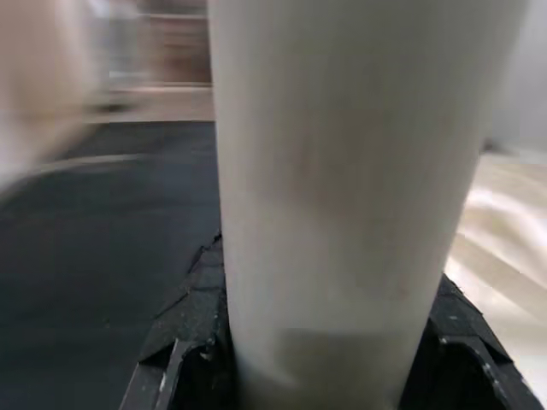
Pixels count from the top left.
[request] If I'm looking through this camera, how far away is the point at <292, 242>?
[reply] 0.054 meters
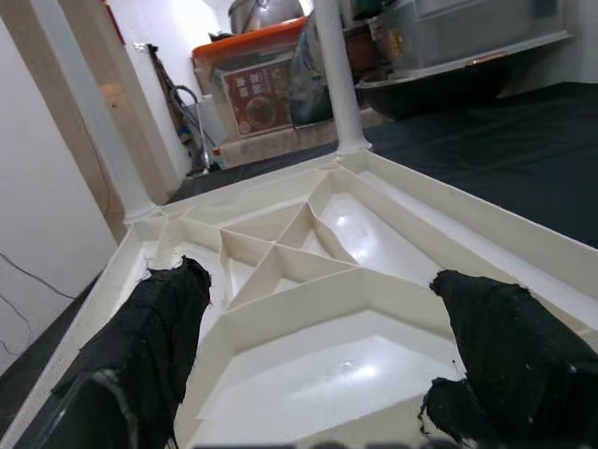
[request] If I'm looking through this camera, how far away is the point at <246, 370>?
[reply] 0.241 meters
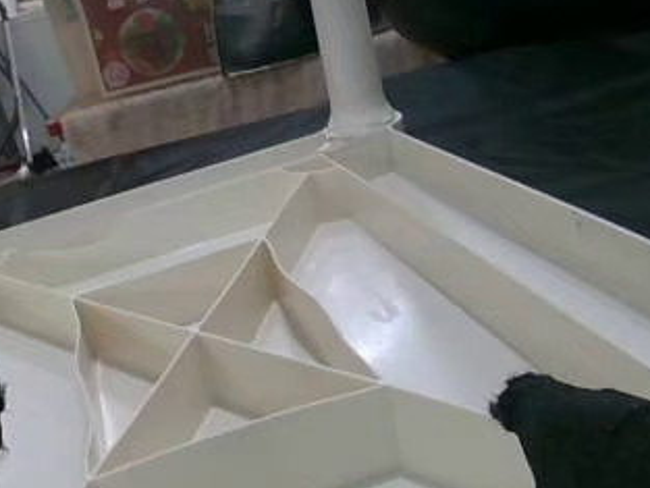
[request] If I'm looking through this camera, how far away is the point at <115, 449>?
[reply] 0.273 meters
